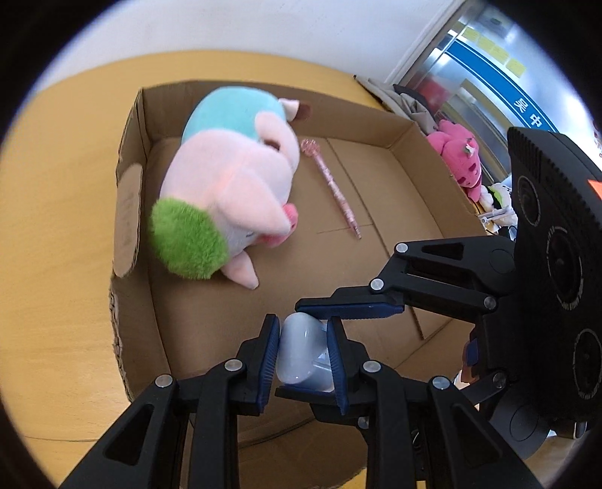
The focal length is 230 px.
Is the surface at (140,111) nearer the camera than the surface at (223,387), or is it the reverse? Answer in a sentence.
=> The surface at (223,387) sits closer.
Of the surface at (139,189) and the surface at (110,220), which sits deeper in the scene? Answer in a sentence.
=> That would be the surface at (110,220).
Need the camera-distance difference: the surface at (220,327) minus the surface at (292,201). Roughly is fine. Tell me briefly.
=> Looks like -8 centimetres.
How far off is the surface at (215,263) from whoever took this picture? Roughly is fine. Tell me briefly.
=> Approximately 15 centimetres.
